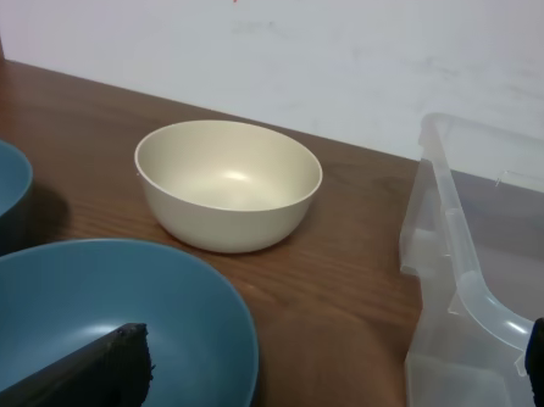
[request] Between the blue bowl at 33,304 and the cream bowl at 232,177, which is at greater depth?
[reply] The cream bowl, it's more distant.
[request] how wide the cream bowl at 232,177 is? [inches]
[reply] Close to 5.9 in.
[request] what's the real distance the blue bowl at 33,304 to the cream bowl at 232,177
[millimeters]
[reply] 239 mm or so.
